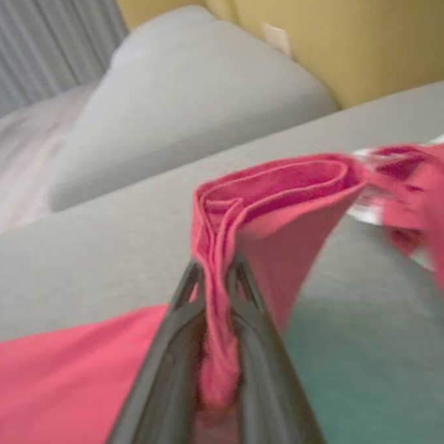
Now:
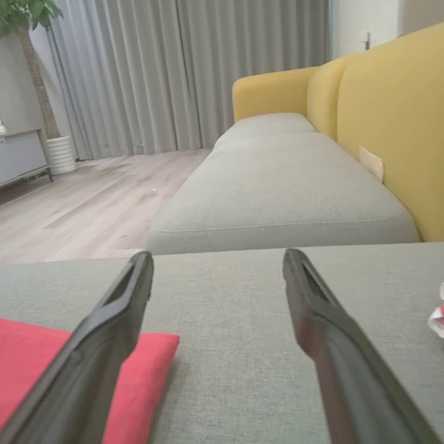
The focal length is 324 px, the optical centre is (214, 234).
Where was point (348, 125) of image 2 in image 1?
[246, 2]
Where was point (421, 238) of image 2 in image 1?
[338, 106]
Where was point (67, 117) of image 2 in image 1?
out of view
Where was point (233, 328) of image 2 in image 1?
[127, 283]
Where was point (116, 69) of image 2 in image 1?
out of view
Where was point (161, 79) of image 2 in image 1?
[30, 3]
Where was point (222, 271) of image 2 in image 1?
[116, 214]
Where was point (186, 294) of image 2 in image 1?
[73, 256]
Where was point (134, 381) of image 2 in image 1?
out of view
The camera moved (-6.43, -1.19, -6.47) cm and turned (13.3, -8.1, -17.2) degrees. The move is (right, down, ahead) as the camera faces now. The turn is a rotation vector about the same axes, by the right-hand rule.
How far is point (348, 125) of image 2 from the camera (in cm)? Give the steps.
Match in image 1: (246, 2)
Lens distortion: small
With the camera's turn undone = (246, 2) rotated by (-13.3, 8.1, 17.2) degrees = (338, 118)
Disparity in x = 338 - 348 = -10 px
Pixels from centre = 338 - 214 = 124 px
Depth = (focal length * move right - pixels from centre * move ahead) / disparity = (324 * (-6.43) - 124 * (-6.47)) / (-10) = (-2083.32 - (-802.28)) / (-10) = -1281.04 / (-10) = 128.1 cm
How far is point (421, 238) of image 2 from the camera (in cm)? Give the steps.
Match in image 1: (338, 106)
Lens distortion: small
With the camera's turn undone = (338, 106) rotated by (-13.3, 8.1, 17.2) degrees = (408, 229)
Disparity in x = 408 - 421 = -13 px
Pixels from centre = 408 - 214 = 194 px
Depth = (focal length * move right - pixels from centre * move ahead) / disparity = (324 * (-6.43) - 194 * (-6.47)) / (-13) = (-2083.32 - (-1255.18)) / (-13) = -828.14 / (-13) = 63.7 cm
